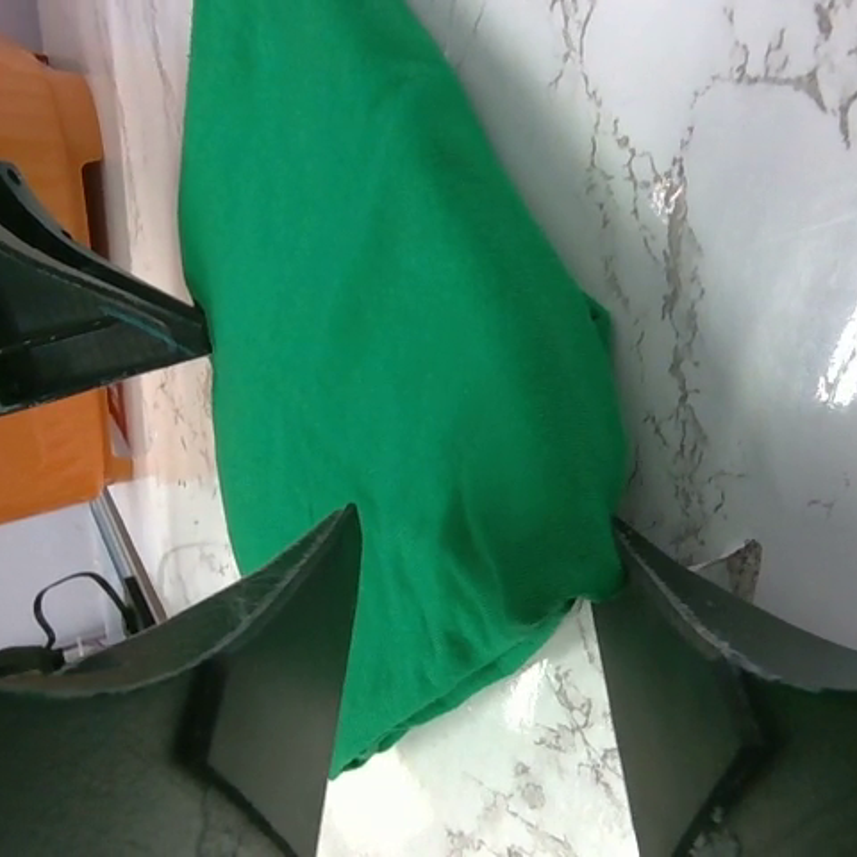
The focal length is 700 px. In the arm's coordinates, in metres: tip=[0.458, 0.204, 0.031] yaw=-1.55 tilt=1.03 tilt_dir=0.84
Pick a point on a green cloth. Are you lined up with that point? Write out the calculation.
Green cloth: at (411, 357)
Where the gripper would land if it went straight down: (475, 526)
Offset right in the image ≈ -0.029 m
Offset up in the image ≈ 0.033 m
Image right, in the arm's axes = (cos(yaw), sin(yaw)) = (cos(-1.55), sin(-1.55)) = (0.021, -1.000)
Image up, in the arm's axes = (-sin(yaw), cos(yaw)) = (1.000, 0.021)
Move = offset right × image right + offset up × image up = -0.029 × (0.021, -1.000) + 0.033 × (1.000, 0.021) = (0.032, 0.030) m
Target = tip + move = (0.458, 0.204) + (0.032, 0.030) = (0.490, 0.234) m
Length of the move = √(0.032² + 0.030²) = 0.044 m
Lined up (within 0.02 m)? 0.044 ≥ 0.02, so no
